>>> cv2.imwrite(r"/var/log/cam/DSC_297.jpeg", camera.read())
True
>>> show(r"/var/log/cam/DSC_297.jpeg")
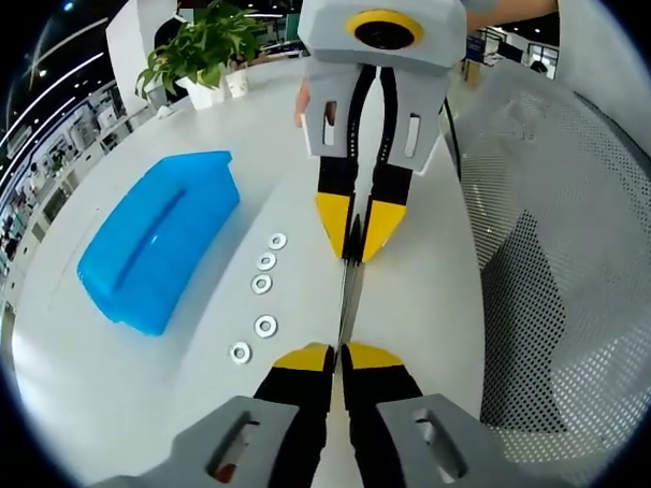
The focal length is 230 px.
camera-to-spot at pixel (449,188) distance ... 20cm
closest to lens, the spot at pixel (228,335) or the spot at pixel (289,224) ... the spot at pixel (228,335)
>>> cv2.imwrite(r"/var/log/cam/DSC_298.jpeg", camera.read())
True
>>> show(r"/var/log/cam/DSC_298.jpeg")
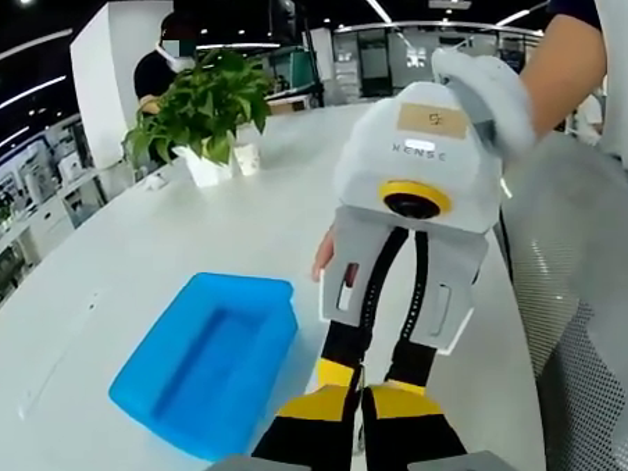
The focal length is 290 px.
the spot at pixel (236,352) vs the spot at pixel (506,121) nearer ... the spot at pixel (506,121)
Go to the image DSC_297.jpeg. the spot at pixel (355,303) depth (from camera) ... 14cm
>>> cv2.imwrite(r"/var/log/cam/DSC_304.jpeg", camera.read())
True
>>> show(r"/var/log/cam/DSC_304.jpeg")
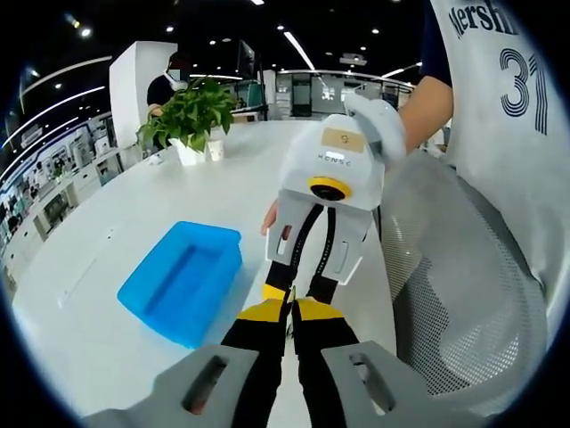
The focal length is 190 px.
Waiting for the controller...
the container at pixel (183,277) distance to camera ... 24cm
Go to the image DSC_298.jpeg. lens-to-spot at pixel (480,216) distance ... 10cm
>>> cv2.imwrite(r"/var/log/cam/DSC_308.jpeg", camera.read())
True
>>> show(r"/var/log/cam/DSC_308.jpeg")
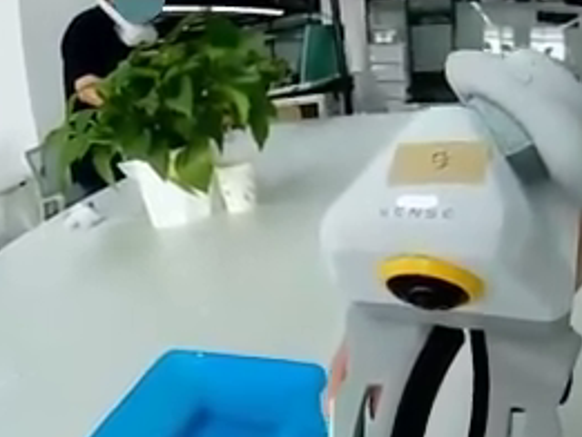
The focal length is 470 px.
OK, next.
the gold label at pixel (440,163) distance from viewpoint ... 11cm
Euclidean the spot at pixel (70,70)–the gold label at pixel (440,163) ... 166cm
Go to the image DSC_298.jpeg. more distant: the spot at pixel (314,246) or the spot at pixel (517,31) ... the spot at pixel (517,31)
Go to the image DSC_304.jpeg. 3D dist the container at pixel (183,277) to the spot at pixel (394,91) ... 649cm
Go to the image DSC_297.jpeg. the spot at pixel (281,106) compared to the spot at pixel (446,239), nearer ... the spot at pixel (446,239)
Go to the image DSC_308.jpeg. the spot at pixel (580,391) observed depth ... 26cm
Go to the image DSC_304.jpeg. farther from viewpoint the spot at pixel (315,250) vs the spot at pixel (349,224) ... the spot at pixel (315,250)
